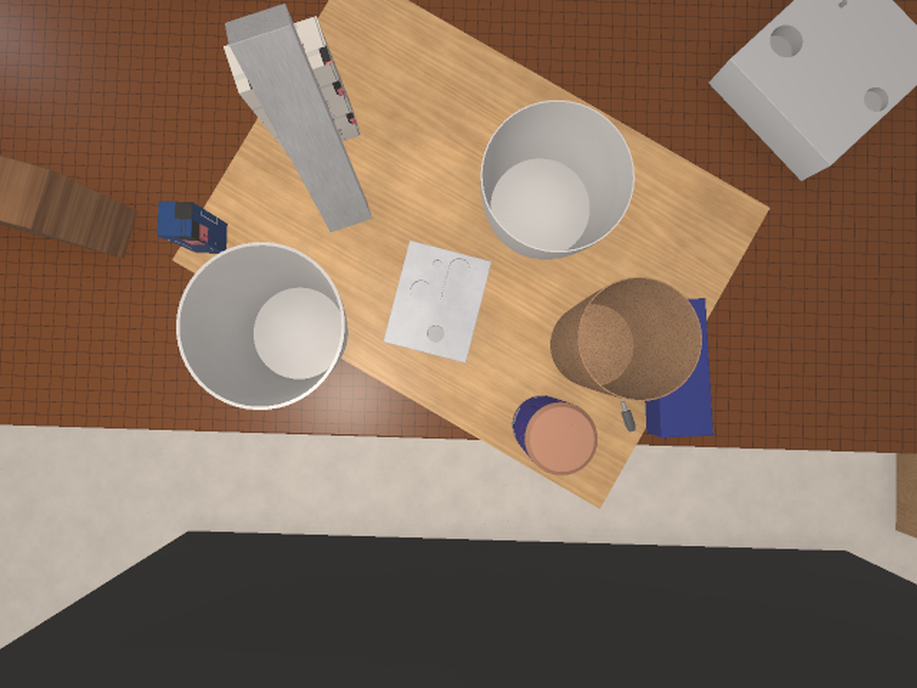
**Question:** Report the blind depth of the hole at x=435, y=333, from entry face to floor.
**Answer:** 0.8 centimetres

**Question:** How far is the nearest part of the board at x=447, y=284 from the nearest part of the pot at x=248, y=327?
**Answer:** 3.8 centimetres

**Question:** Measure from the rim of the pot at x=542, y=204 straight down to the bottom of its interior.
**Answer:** 10.9 centimetres

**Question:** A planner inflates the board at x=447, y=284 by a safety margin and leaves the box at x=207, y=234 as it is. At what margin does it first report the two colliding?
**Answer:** 19.6 centimetres

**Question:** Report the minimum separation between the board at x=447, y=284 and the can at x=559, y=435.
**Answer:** 7.6 centimetres

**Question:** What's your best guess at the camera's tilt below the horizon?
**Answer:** 88 deg

